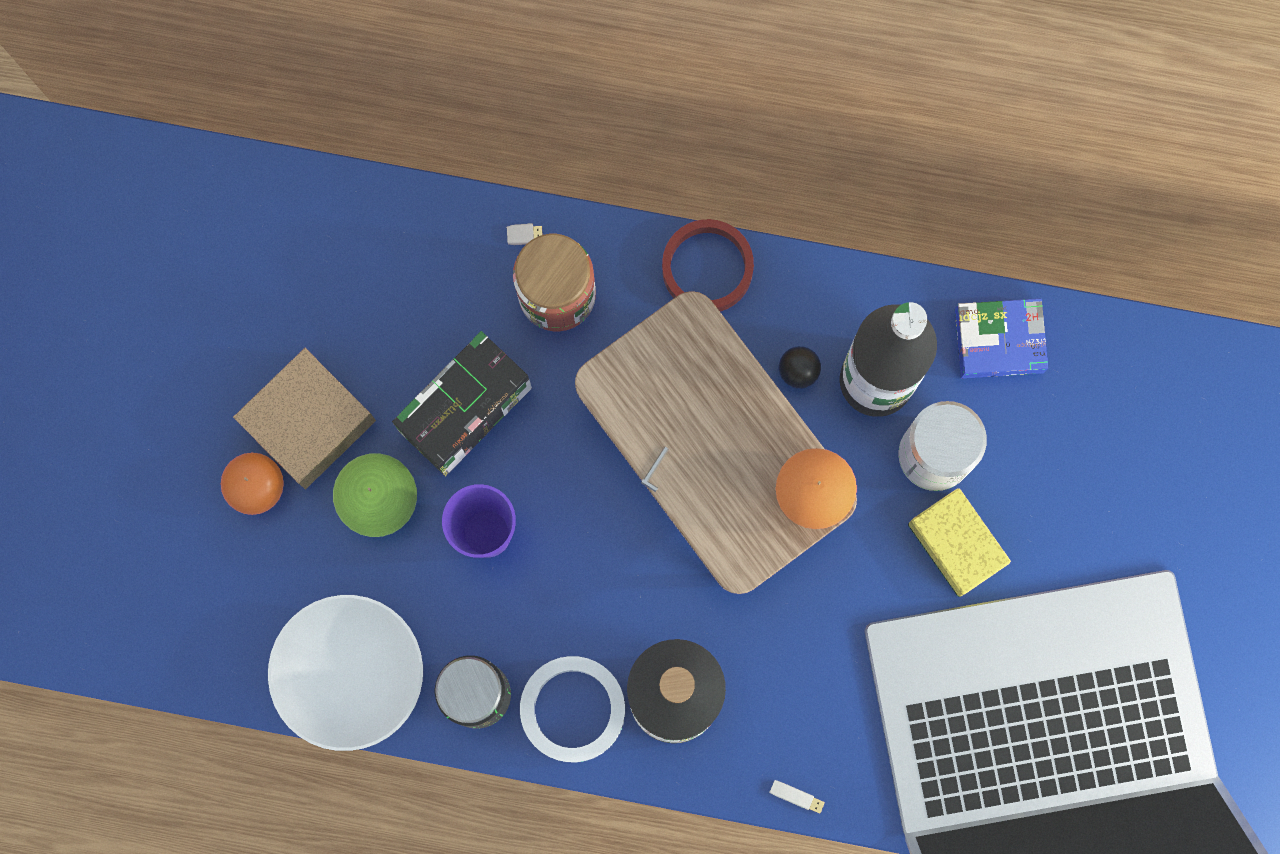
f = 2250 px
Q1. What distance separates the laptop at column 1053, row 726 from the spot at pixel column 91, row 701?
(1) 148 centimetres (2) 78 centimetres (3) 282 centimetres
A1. (1) 148 centimetres

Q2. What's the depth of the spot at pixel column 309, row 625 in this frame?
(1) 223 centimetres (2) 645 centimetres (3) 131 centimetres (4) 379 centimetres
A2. (1) 223 centimetres

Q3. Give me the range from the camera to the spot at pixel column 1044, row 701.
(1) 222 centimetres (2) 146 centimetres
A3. (1) 222 centimetres

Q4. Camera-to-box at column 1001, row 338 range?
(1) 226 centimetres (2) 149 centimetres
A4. (1) 226 centimetres

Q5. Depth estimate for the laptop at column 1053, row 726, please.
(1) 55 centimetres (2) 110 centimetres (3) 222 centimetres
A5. (3) 222 centimetres

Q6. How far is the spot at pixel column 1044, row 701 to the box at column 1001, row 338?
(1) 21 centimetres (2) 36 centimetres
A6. (2) 36 centimetres

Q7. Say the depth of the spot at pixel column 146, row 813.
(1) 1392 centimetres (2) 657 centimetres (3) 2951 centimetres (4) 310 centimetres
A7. (4) 310 centimetres

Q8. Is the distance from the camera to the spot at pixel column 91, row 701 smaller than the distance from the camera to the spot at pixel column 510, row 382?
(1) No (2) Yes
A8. (1) No

